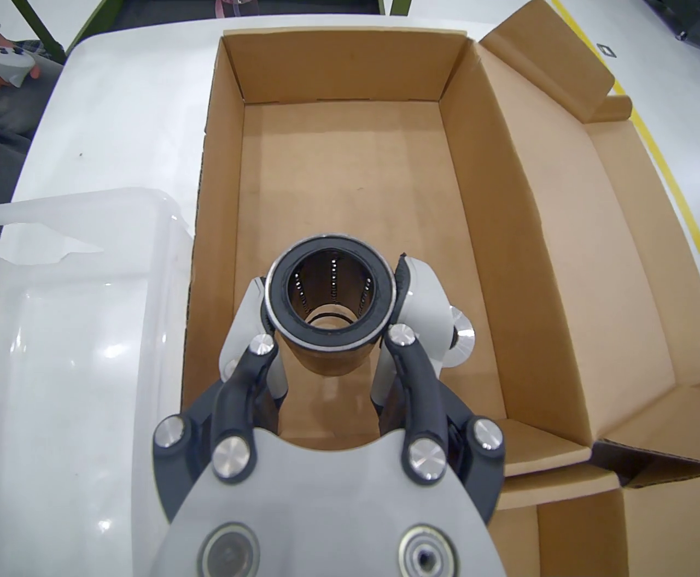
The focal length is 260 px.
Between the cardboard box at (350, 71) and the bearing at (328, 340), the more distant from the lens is the cardboard box.
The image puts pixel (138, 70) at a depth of 27.9 centimetres.
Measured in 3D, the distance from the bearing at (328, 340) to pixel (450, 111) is 26.5 centimetres.
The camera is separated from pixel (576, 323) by 14.5 centimetres.
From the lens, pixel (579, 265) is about 16.6 centimetres away.
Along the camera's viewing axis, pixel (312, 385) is 19.1 centimetres out.
